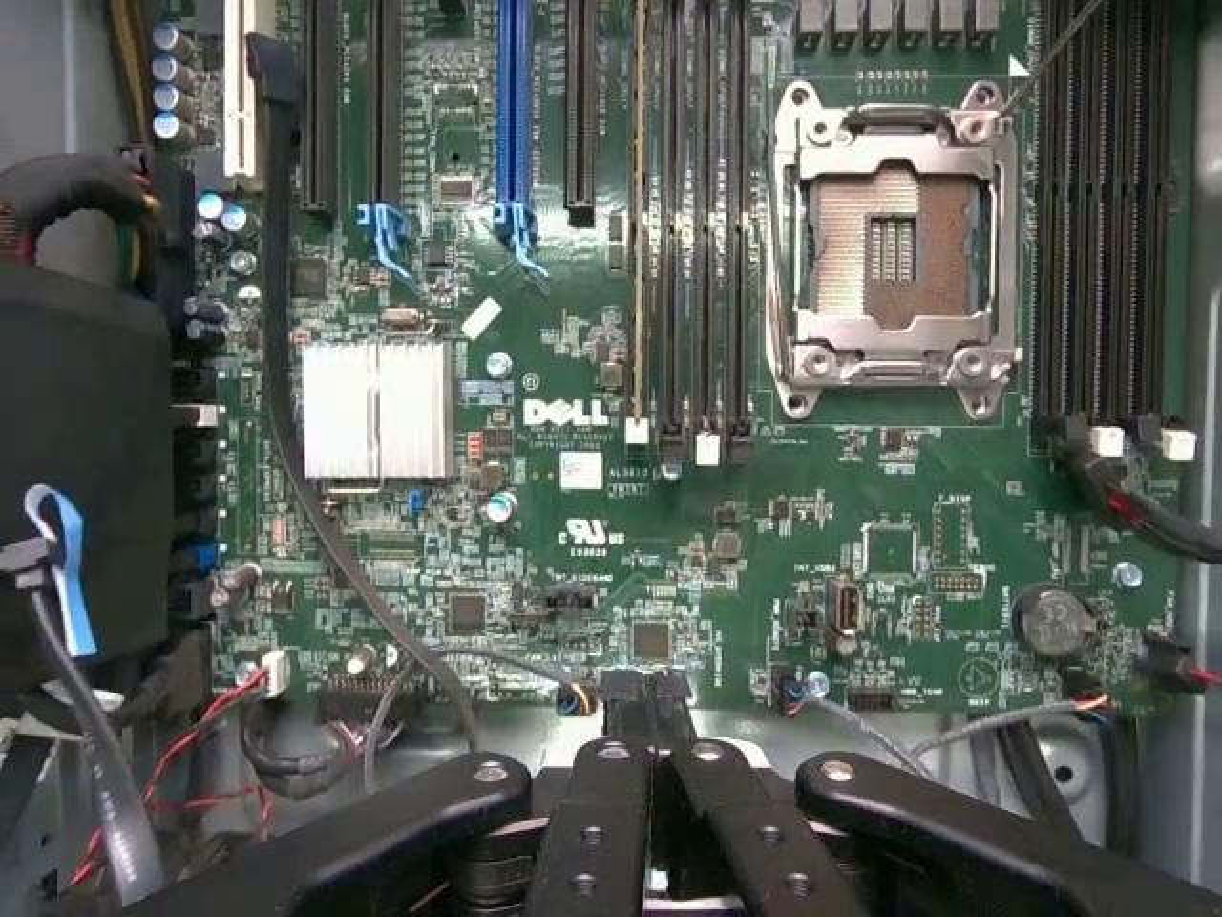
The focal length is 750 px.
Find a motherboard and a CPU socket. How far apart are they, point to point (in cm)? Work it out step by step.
Motherboard: at (707, 310), depth: about 23.1 cm
CPU socket: at (898, 195), depth: about 22.8 cm
Difference in the image plane: about 6.7 cm
Depth difference = 23.1 - 22.8 = 0.3 cm
Total distance = sqrt(difference in the image plane^2 + depth difference^2) = sqrt(6.7^2 + 0.3^2) = 6.7 cm
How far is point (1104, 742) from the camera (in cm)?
25.0
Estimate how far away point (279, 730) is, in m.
0.243
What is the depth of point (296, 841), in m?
0.084
